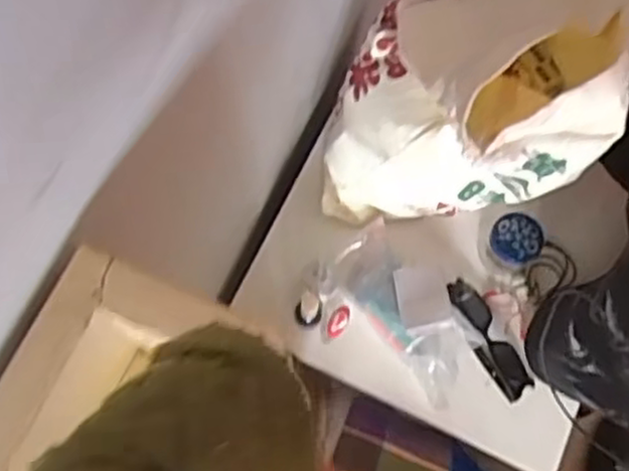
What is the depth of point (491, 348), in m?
0.78
